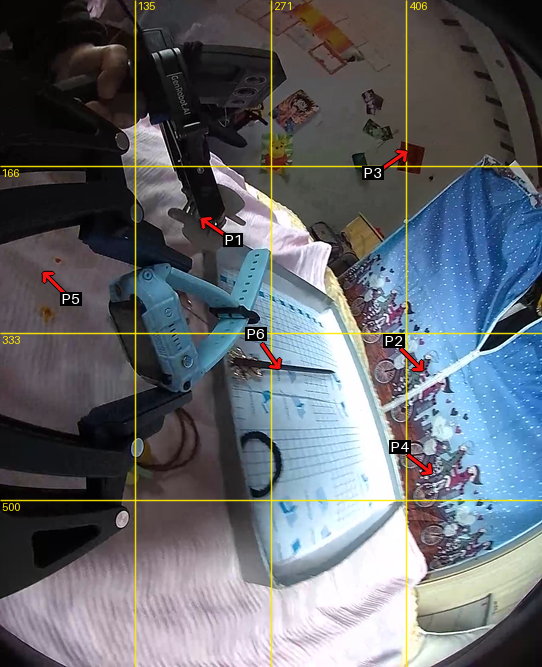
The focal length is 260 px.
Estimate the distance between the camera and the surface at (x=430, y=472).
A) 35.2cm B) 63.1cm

B

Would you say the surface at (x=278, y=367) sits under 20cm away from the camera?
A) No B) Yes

A

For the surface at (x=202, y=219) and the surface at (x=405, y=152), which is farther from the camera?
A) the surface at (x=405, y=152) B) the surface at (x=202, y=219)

A

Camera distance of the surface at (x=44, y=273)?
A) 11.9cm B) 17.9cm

A

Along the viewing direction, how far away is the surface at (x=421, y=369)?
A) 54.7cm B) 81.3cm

B

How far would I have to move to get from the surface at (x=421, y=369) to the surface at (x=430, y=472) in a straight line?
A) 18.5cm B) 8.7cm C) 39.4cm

C

